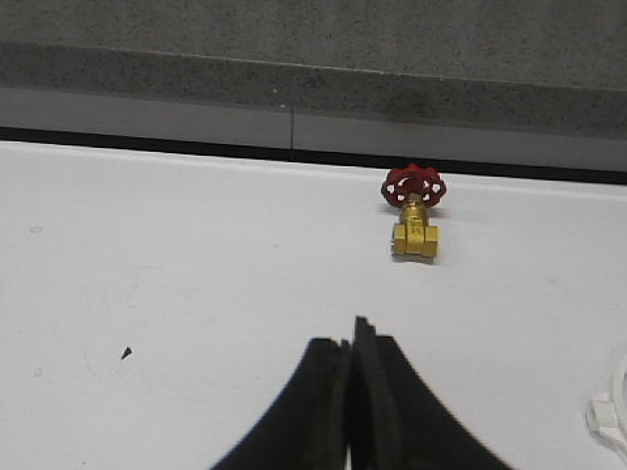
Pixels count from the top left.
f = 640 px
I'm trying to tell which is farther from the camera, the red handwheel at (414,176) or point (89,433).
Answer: the red handwheel at (414,176)
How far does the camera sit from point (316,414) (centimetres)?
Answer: 9.2 centimetres
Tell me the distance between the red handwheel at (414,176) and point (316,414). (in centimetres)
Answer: 42.8 centimetres
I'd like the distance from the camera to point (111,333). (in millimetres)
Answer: 430 millimetres
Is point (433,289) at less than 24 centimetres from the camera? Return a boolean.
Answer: false
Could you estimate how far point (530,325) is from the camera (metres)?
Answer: 0.442 metres
